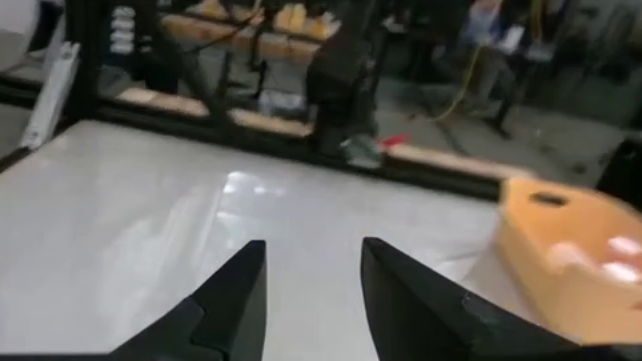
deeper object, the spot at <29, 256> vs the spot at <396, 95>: the spot at <396, 95>
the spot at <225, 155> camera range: 2.0 feet
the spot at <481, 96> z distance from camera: 13.2 feet
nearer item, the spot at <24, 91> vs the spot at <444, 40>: the spot at <24, 91>
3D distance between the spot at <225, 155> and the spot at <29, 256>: 1.0 feet
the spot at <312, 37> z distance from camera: 5.3 feet
